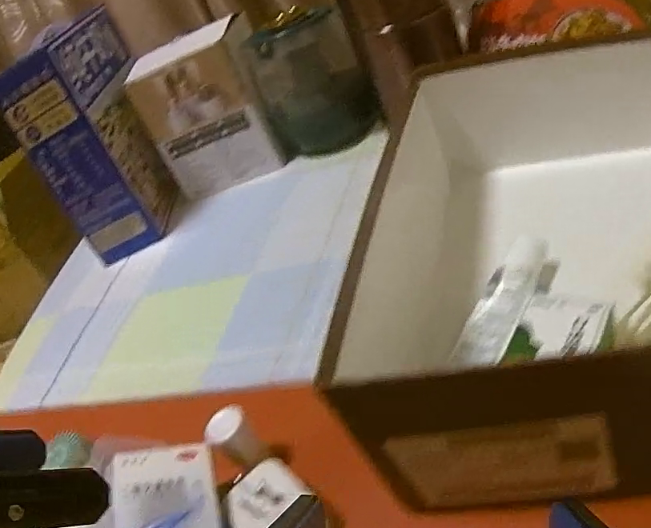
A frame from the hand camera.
From where the picture was taken, the spot at (310, 30) is about 63 centimeters away.
The camera sees the spot at (553, 210) at a depth of 46 centimeters.
Of the spot at (165, 34) and the spot at (613, 217), the one nearer the lens is the spot at (613, 217).
The spot at (269, 194) appears at a camera distance of 69 centimeters.
The actual distance between the spot at (613, 217) and the spot at (553, 210) is close to 5 centimeters.
